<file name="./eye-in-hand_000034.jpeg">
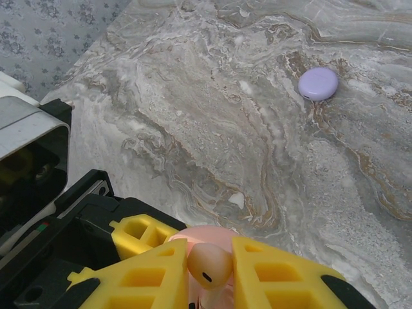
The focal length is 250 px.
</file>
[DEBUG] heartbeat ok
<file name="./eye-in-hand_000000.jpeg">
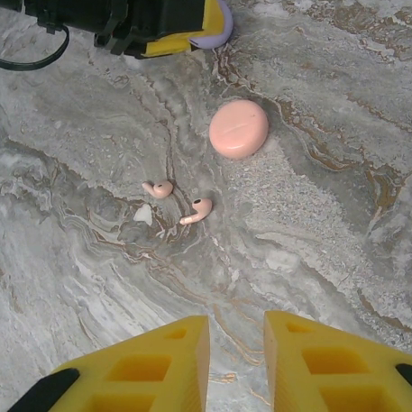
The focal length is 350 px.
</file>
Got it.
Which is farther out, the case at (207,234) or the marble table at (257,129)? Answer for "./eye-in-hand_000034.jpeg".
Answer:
the marble table
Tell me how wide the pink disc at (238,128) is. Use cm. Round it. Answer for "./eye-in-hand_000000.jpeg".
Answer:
5 cm
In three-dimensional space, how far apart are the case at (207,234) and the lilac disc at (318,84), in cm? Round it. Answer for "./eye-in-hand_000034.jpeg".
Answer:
29 cm
